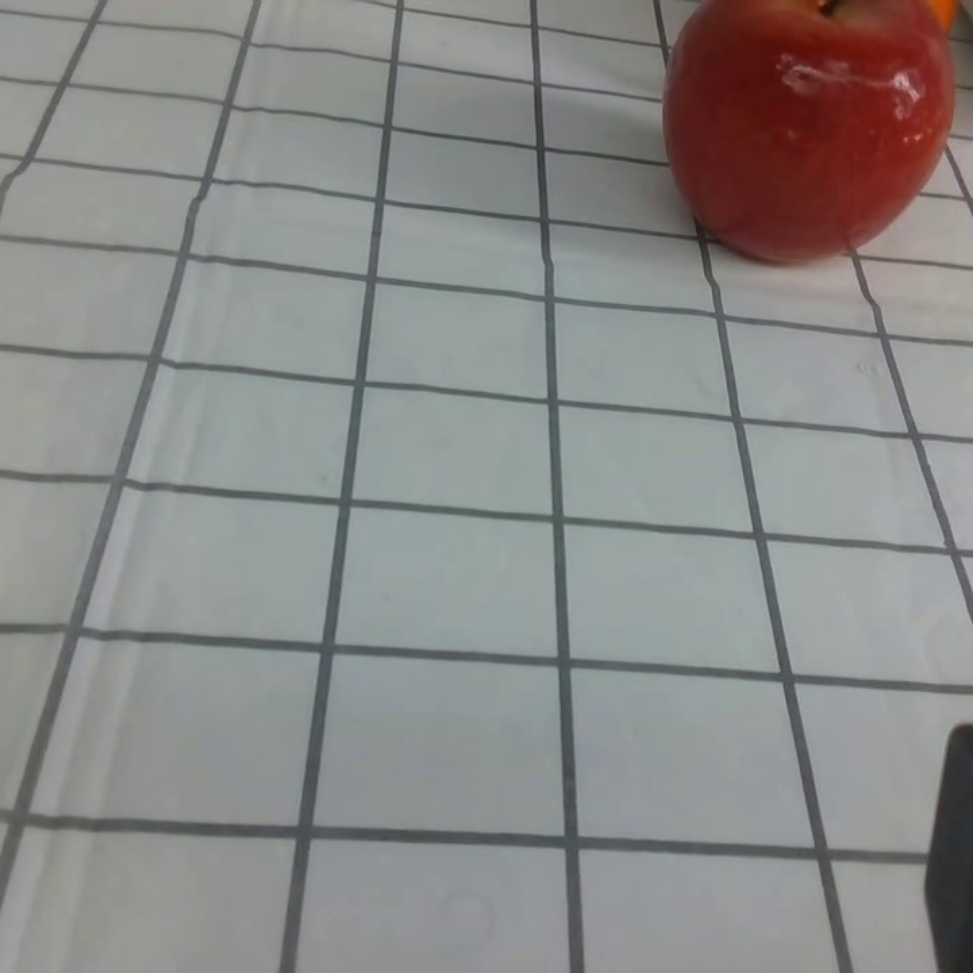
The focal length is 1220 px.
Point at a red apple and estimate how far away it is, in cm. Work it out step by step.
Position in the image: (807, 129)
Opposite edges: (664, 132), (949, 132)
Size in the image = 949 - 664 = 285 px
True size ≈ 7.7 cm
Depth = focal length * true size / size in the image = 1220 * 7.7 / 285 = 33.0 cm
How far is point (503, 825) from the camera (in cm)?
21.6
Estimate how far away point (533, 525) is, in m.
0.269
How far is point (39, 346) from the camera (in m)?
0.285
